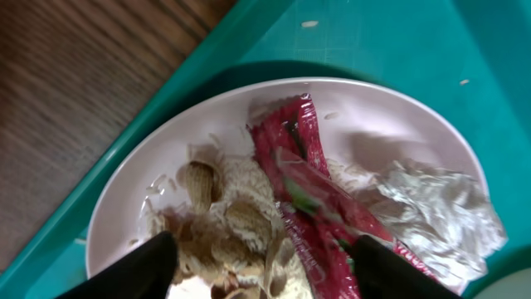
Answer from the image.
Operator: Find: distance between gripper tips and the white plate at pixel (386, 129). (in cm) Answer in JSON.
Robot: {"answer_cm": 7.2}
